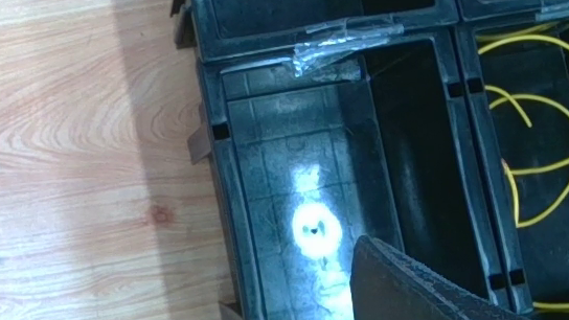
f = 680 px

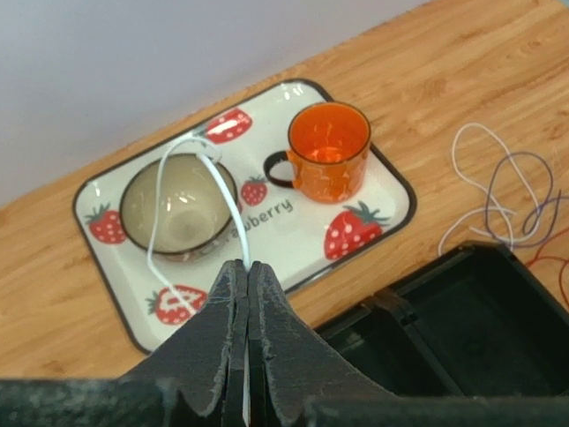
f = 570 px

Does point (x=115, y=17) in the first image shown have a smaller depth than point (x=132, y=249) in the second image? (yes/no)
Yes
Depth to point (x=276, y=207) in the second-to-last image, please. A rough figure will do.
~380mm
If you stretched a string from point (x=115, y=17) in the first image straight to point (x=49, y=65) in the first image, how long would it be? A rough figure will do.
~46mm
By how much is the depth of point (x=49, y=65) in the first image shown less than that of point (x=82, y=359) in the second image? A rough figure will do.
243mm
